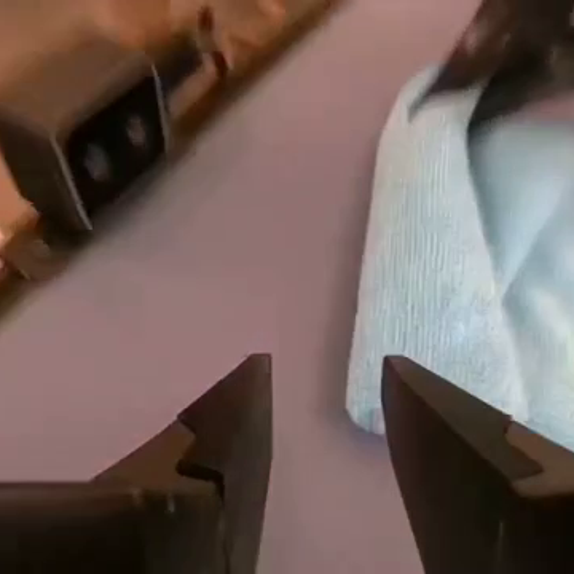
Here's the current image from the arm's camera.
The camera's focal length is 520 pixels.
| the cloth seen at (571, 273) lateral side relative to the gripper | Right |
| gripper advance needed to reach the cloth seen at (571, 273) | 4.2 in |
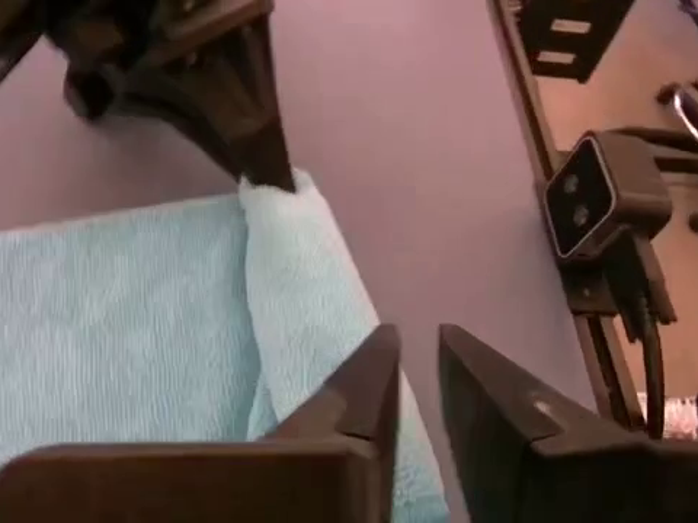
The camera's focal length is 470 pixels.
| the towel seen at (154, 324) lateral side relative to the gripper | Left |
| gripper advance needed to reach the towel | 3.2 in |
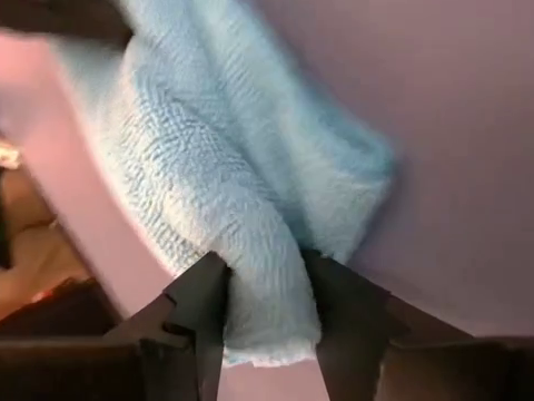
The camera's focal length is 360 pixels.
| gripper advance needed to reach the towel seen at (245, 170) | 0.4 in |
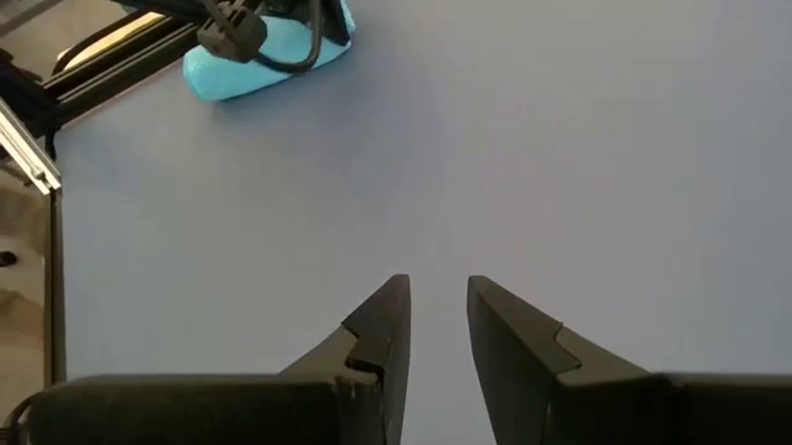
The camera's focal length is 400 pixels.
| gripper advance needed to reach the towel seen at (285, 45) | 12.0 in |
